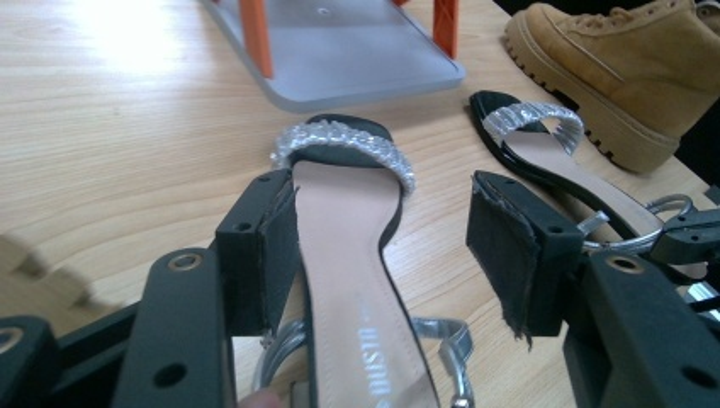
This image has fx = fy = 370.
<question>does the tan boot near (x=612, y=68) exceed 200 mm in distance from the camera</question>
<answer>yep</answer>
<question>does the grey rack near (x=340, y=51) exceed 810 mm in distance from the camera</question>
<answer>nope</answer>
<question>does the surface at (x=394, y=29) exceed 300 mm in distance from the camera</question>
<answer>yep</answer>
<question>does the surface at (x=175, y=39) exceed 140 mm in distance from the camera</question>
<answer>yep</answer>
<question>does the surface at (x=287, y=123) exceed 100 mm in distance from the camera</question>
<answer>yep</answer>
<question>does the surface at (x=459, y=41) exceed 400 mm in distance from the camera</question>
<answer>yep</answer>
